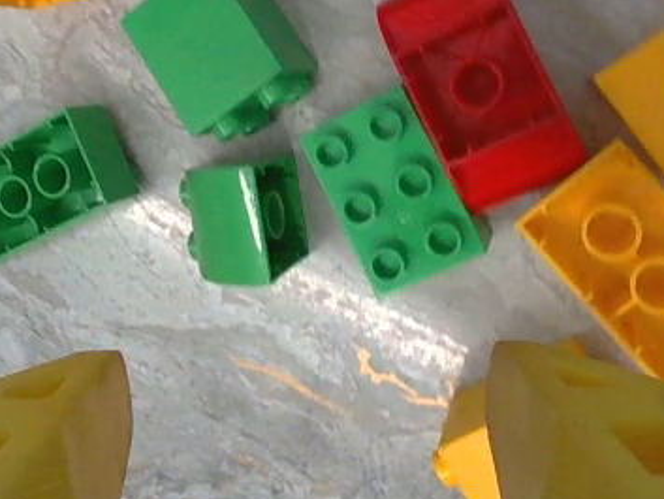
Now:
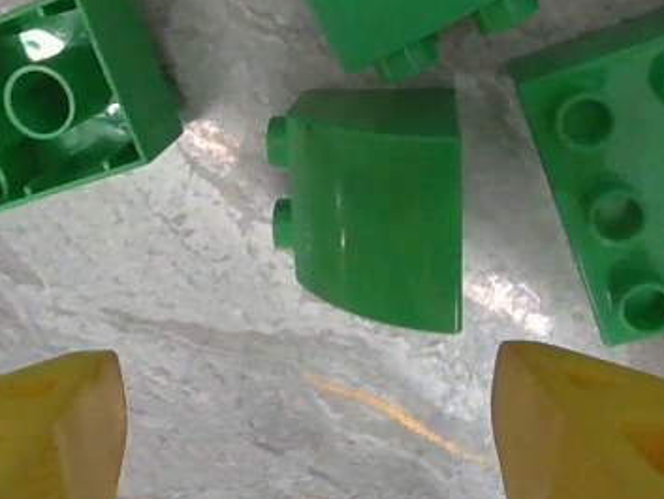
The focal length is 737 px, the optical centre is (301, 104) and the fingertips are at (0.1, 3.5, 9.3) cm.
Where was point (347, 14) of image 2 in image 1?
[190, 105]
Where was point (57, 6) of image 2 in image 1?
[59, 121]
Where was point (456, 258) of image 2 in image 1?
[266, 240]
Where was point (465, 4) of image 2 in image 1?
[245, 92]
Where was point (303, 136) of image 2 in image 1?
[191, 183]
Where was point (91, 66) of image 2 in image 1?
[77, 153]
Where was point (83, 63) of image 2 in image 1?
[74, 152]
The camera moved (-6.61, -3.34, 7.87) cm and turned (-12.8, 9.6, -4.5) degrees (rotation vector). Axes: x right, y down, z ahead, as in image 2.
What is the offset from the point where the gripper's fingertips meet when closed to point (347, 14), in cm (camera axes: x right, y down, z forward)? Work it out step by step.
Match in image 1: (190, 105)
Lens distortion: small
Corrected for the turn = (190, 105) rotated by (12.8, -9.6, 4.5) degrees = (61, -81)
Disparity in x = 61 - 347 = -286 px
Pixels from centre = 61 - 301 = -240 px
Depth = (focal length · move right - pixels from centre · move ahead) / disparity = (737 · (-6.61) - (-240) · 7.87) / (-286) = (-4871.57 - (-1888.8)) / (-286) = -2982.77 / (-286) = 10.4 cm
Right of the camera = (x - centre x) · depth / focal length = (347 - 301) · 10.4 / 737 = 0.6 cm
Down from the camera = (y - centre y) · depth / focal length = (14 - 104) · 10.4 / 737 = -1.3 cm
Offset = (right, down, depth) - fingertips = (0.6, -1.3, 10.4) - (0.1, 3.5, 9.3) = (0.5, -4.8, 1.1) cm
Would closing now pinch that exact spot? no
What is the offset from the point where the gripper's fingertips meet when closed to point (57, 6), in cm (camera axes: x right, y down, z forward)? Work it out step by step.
Match in image 1: (59, 121)
Lens distortion: small
Corrected for the turn = (59, 121) rotated by (12.8, -9.6, 4.5) degrees = (-89, -77)
Disparity in x = -89 - 57 = -146 px
Pixels from centre = -89 - 301 = -390 px
Depth = (focal length · move right - pixels from centre · move ahead) / disparity = (737 · (-6.61) - (-390) · 7.87) / (-146) = (-4871.57 - (-3069.3)) / (-146) = -1802.27 / (-146) = 12.3 cm
Right of the camera = (x - centre x) · depth / focal length = (57 - 301) · 12.3 / 737 = -4.1 cm
Down from the camera = (y - centre y) · depth / focal length = (6 - 104) · 12.3 / 737 = -1.6 cm
Offset = (right, down, depth) - fingertips = (-4.1, -1.6, 12.3) - (0.1, 3.5, 9.3) = (-4.2, -5.1, 3.0) cm
Would closing now pinch that exact spot? no
